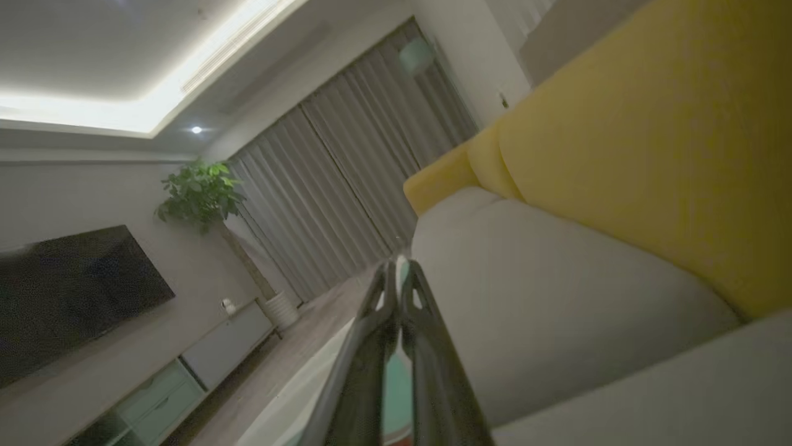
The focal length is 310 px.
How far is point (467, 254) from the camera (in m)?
0.905
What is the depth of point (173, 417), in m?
1.809
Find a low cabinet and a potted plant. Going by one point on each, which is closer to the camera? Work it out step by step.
Low cabinet: pixel (222, 346), depth ≈ 233.4 cm
Potted plant: pixel (198, 191), depth ≈ 286.9 cm
Depths: 233.4 < 286.9
Closer to the camera: low cabinet
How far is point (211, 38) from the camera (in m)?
2.471
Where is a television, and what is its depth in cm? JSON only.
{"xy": [75, 291], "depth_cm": 183.9}
